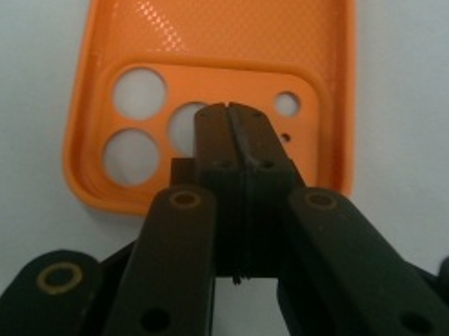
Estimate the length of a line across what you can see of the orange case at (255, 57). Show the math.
Actual size ≈ 8.0 cm
Endpoints: (80, 57), (353, 57)
Size in the image = 353 - 80 = 273 px
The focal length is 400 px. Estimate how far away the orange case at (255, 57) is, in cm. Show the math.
Depth = focal length × actual size / size in the image = 400 × 8.0 / 273 = 11.7 cm
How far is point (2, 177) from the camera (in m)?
0.119
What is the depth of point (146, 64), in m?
0.121
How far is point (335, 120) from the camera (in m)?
0.112
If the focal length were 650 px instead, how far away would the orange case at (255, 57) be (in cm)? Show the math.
Depth = focal length × actual size / size in the image = 650 × 8.0 / 273 = 19.0 cm
